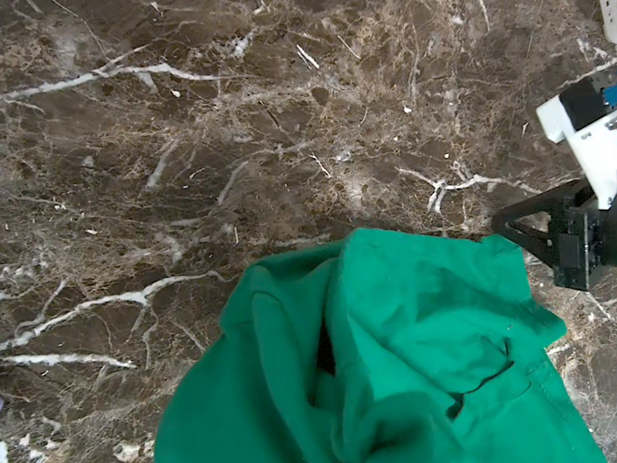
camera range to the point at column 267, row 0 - 15.7 in
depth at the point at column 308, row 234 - 14.8 in
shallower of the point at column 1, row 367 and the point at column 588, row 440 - the point at column 1, row 367
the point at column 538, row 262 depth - 16.4 in
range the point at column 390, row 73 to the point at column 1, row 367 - 14.9 in
